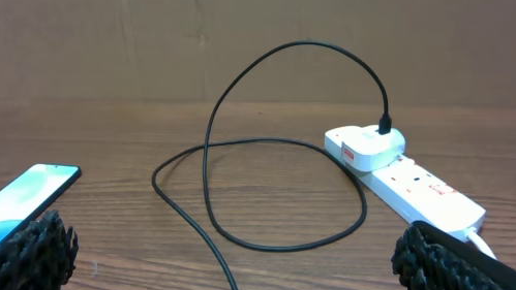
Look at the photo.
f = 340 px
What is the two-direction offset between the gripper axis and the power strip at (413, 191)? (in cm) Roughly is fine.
To line the gripper up with the power strip at (413, 191) in its own frame, it should move 18 centimeters right and 15 centimeters down.
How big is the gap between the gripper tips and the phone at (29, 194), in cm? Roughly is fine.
The gap from the gripper tips to the phone at (29, 194) is around 41 centimeters.
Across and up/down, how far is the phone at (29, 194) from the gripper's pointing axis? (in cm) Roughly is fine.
The in-plane displacement from the gripper axis to the phone at (29, 194) amounts to 26 centimeters left and 19 centimeters down.
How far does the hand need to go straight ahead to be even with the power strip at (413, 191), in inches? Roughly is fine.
Ignoring sideways offset, the power strip at (413, 191) is ahead of the fingertips along the approach axis by 8 inches.
